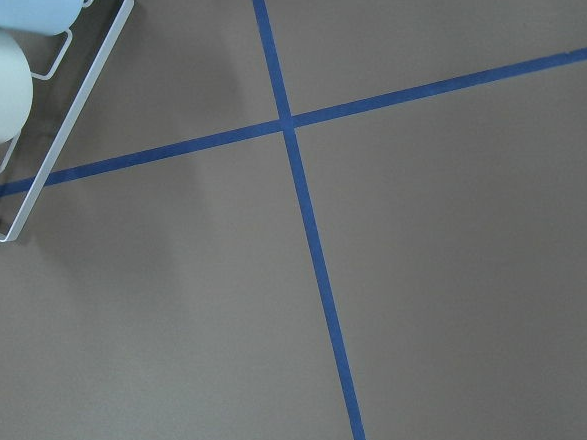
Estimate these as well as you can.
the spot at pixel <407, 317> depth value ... 15.2 inches
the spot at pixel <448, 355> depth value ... 15.3 inches
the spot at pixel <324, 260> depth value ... 15.3 inches
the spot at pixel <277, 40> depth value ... 15.0 inches
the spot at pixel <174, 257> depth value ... 15.4 inches
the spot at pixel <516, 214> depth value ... 14.9 inches
